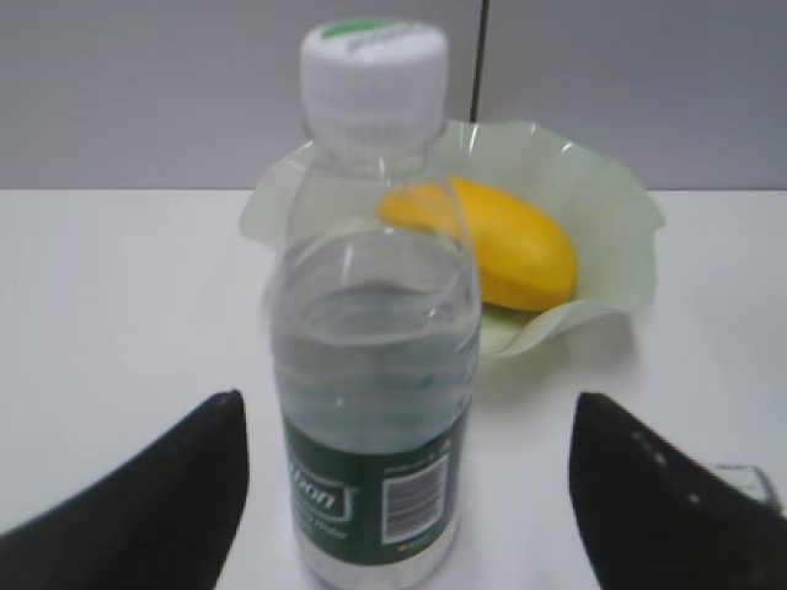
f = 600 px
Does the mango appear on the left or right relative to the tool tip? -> right
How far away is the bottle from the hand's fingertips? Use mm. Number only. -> 35
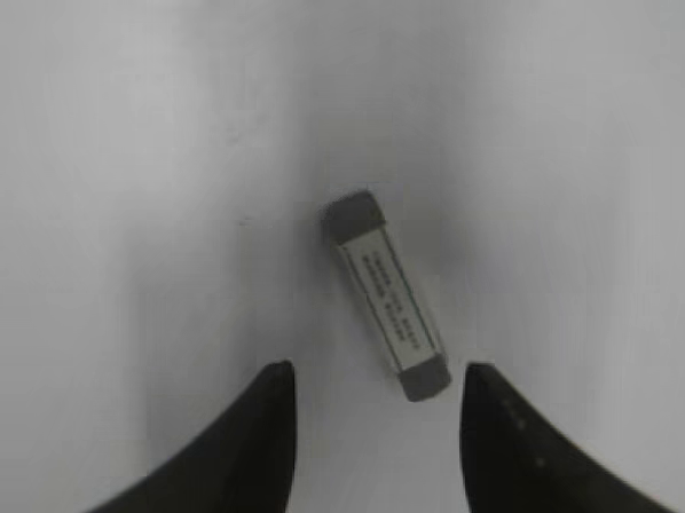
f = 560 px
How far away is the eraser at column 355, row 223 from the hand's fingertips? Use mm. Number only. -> 57
